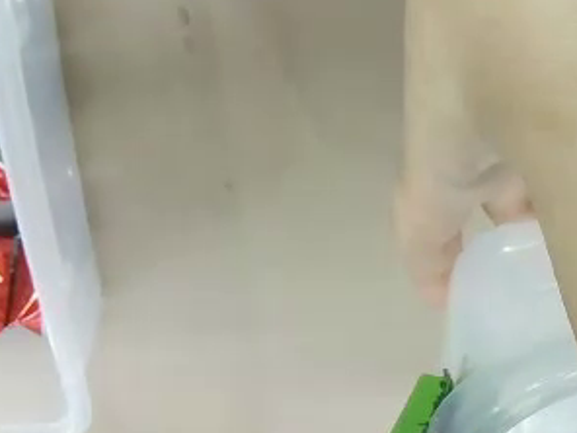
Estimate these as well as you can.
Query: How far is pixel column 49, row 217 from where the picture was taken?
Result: 288 mm.
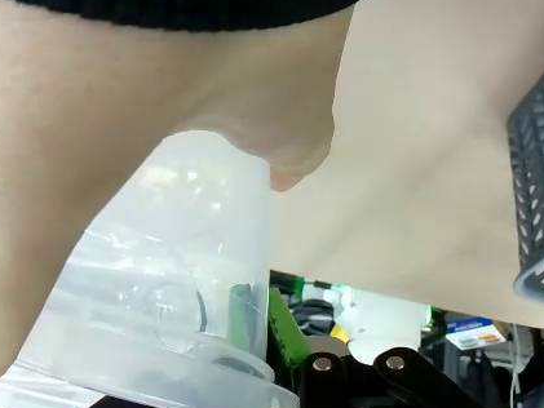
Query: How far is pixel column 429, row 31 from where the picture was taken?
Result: 263 mm.
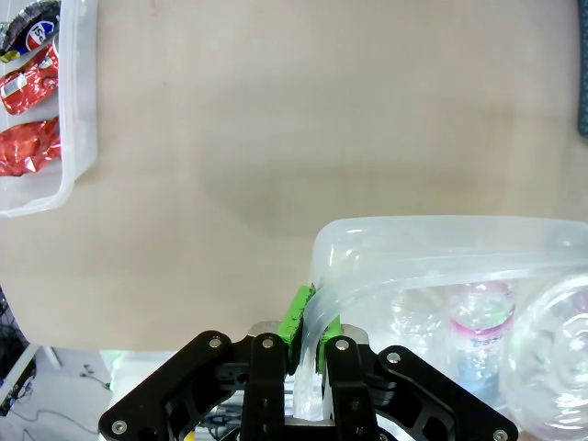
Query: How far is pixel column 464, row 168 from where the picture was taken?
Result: 364 mm.
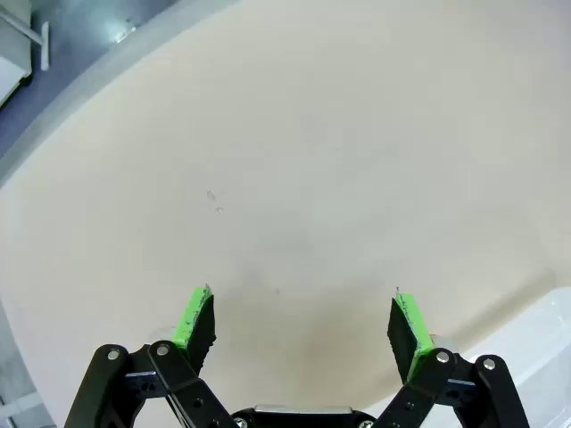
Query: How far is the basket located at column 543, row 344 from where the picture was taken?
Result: 202 mm.
